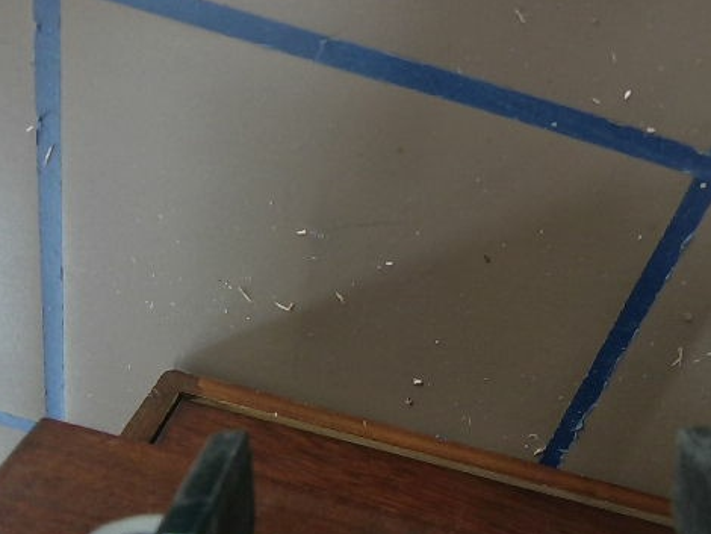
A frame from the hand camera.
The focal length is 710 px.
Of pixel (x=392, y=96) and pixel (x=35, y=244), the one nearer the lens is pixel (x=392, y=96).
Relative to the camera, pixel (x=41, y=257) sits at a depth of 31.8 centimeters.
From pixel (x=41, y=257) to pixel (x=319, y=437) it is 14.4 centimeters.
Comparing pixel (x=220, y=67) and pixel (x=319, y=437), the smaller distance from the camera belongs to pixel (x=220, y=67).
